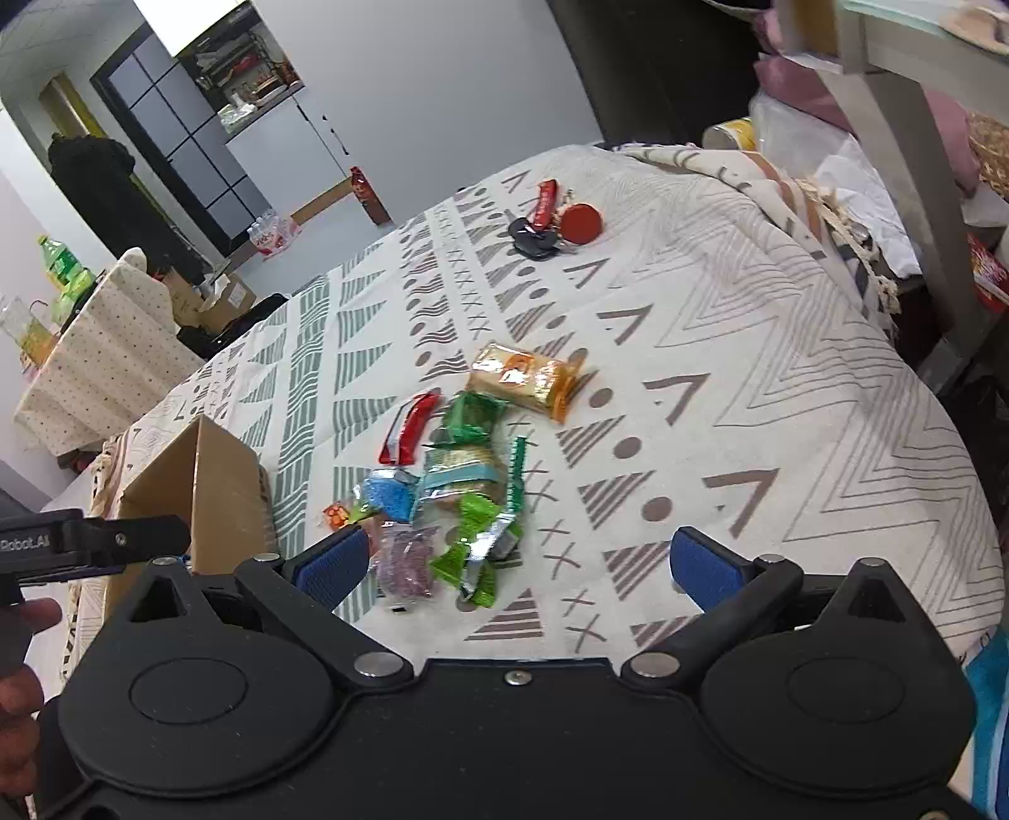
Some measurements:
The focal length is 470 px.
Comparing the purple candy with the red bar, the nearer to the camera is the purple candy.
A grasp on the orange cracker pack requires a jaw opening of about 4.0 centimetres.
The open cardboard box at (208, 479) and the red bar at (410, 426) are 17.6 centimetres apart.
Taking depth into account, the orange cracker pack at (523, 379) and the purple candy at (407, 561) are 14.8 centimetres apart.
